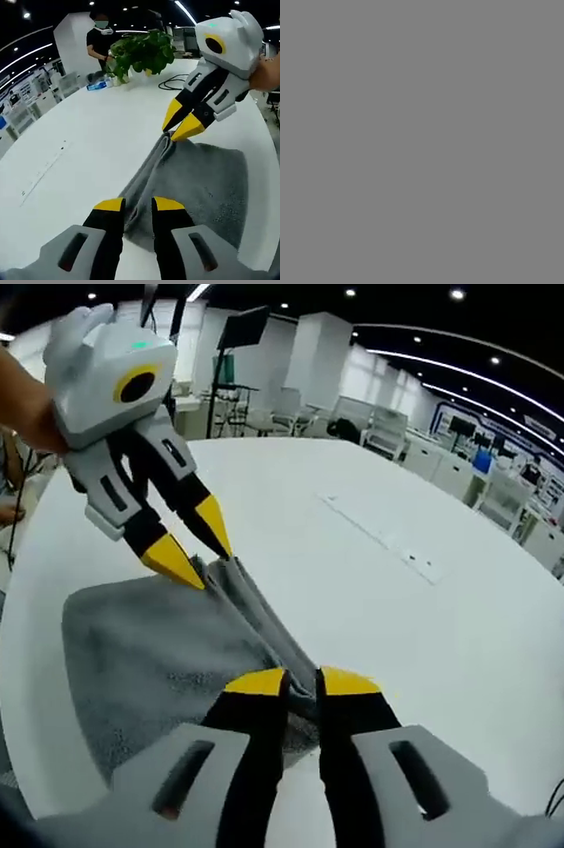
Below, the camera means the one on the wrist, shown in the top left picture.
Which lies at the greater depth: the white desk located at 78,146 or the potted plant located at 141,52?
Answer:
My answer is the potted plant.
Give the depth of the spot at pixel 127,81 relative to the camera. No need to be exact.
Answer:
Depth: 683 mm.
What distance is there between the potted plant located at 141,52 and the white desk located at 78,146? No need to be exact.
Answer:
Just about 490 mm.
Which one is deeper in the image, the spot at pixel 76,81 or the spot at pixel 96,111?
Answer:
That's the spot at pixel 76,81.
